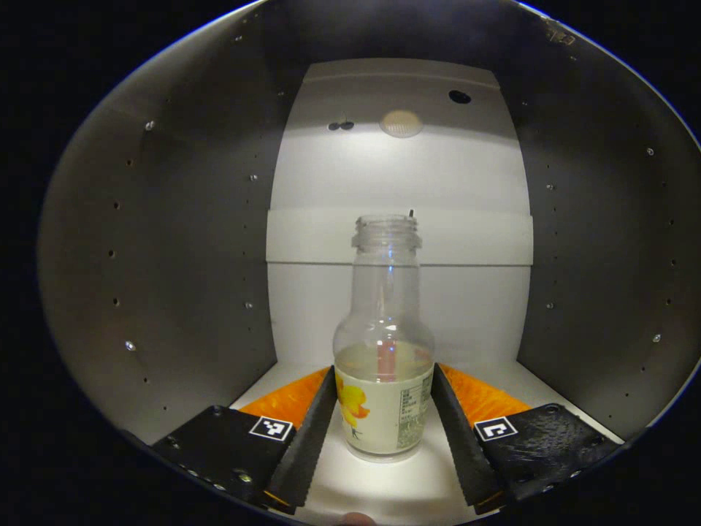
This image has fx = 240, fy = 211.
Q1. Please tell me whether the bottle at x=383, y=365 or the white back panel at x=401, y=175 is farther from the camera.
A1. The white back panel.

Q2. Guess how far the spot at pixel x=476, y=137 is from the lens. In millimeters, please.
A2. 231 millimeters.

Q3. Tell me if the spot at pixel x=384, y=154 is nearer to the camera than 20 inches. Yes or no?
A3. Yes.

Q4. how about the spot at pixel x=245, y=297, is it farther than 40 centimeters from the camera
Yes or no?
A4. No.

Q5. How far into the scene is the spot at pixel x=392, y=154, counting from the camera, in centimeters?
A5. 24.9 centimeters.

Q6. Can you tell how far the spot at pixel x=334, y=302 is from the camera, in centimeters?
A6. 25.8 centimeters.

